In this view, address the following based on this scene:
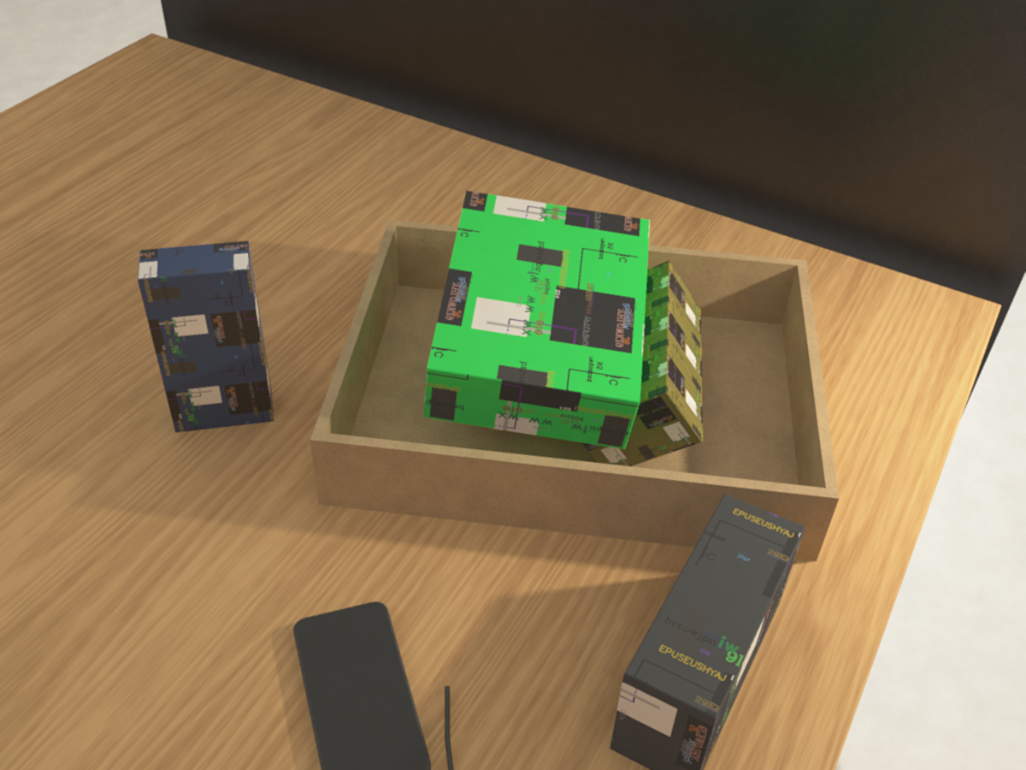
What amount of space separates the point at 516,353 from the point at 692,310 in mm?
215

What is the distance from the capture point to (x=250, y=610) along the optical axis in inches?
31.67

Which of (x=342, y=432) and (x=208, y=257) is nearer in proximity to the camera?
(x=208, y=257)

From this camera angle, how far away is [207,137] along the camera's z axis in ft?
4.247

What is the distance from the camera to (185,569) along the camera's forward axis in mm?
830

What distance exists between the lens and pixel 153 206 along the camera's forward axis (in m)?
1.184

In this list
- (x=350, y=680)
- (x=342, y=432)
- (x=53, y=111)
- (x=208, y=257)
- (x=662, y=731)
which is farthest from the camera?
(x=53, y=111)

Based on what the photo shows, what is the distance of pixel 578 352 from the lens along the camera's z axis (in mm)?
847

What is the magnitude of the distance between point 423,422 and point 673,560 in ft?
0.819

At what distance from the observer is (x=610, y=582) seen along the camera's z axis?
835 mm

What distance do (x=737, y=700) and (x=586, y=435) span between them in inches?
9.01

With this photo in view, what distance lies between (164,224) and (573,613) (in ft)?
2.105

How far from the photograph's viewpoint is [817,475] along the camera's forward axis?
84.5 centimetres

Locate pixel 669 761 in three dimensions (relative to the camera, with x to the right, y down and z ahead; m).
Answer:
(0.102, 0.244, 0.704)

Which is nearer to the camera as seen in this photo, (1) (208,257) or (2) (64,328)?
(1) (208,257)

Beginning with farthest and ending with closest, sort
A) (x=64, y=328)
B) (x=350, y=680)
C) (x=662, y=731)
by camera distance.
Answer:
(x=64, y=328)
(x=350, y=680)
(x=662, y=731)

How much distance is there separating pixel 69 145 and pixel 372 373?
1.792ft

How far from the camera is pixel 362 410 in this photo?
3.148 feet

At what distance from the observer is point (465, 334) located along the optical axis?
2.777 feet

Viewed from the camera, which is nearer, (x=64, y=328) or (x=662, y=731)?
(x=662, y=731)

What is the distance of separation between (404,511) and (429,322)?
0.240 meters

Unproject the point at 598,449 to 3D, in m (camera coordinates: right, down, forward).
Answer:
(0.070, 0.053, 0.893)

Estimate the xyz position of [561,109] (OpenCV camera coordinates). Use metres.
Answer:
(0.057, -0.324, 1.279)
